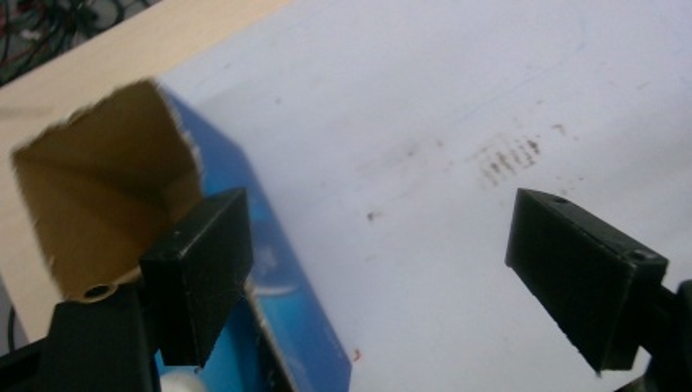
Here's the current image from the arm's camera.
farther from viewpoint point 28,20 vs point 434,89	point 28,20
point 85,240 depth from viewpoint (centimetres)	22.9
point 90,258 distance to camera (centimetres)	22.6
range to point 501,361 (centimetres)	34.0
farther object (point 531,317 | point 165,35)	point 165,35
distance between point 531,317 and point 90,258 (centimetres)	37.2
